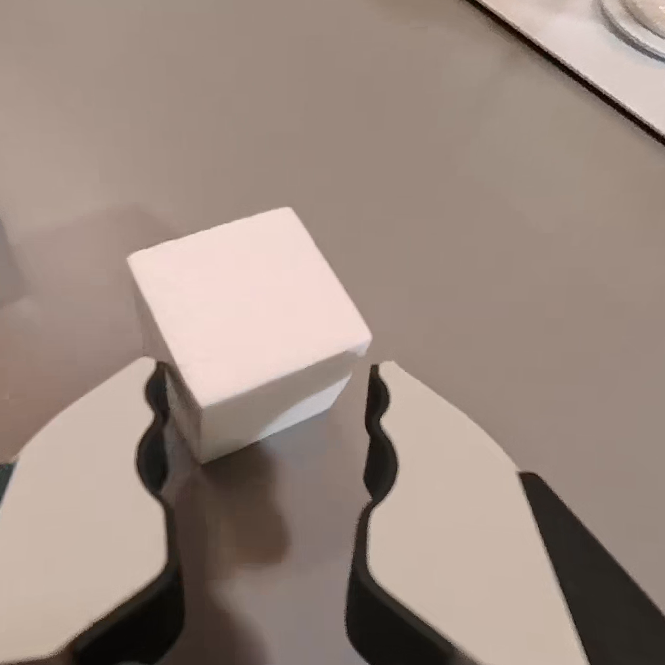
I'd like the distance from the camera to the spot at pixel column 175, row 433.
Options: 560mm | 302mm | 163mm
163mm

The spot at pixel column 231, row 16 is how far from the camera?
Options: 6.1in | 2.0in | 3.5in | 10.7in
10.7in

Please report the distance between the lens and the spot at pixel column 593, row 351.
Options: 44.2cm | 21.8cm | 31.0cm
21.8cm

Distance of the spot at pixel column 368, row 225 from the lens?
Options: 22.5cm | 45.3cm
22.5cm

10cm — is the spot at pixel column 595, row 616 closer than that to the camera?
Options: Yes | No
Yes

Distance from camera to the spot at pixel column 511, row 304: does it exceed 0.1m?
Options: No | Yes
Yes

